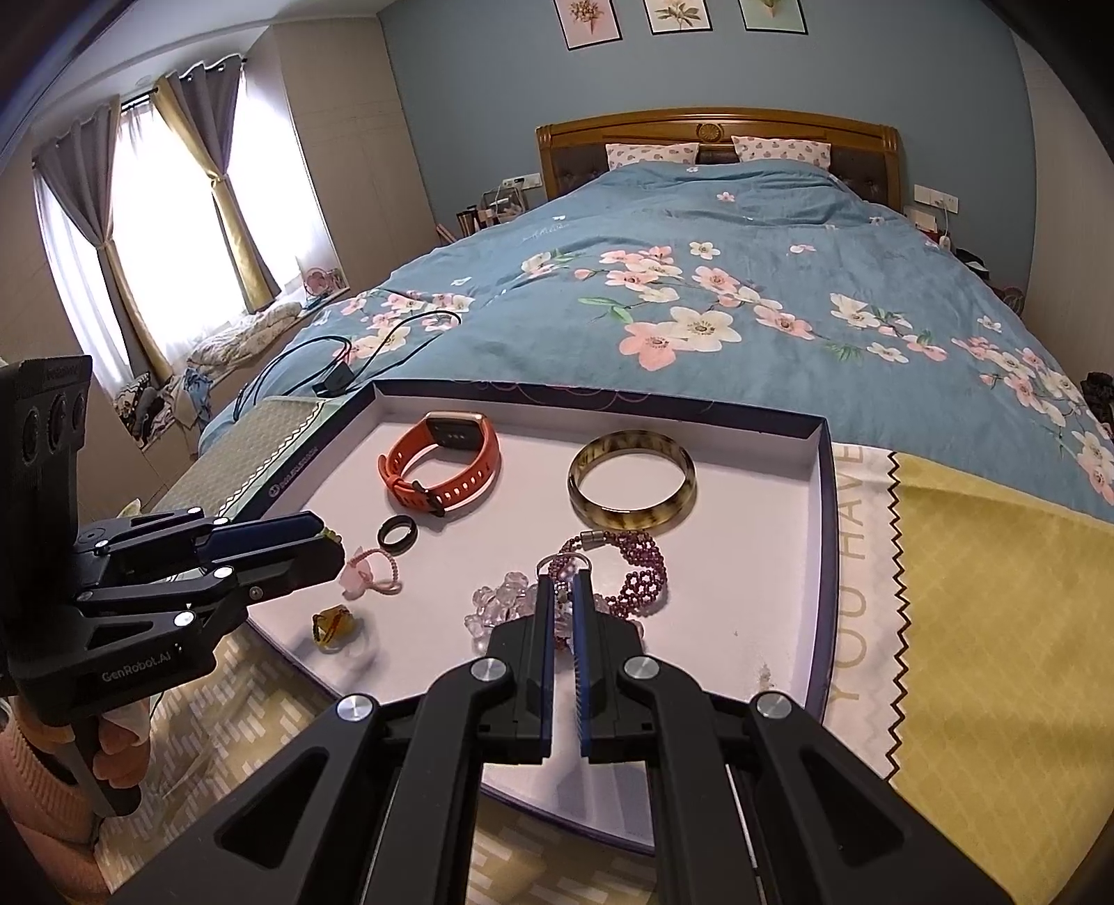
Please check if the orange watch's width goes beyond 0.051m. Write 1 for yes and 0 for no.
1
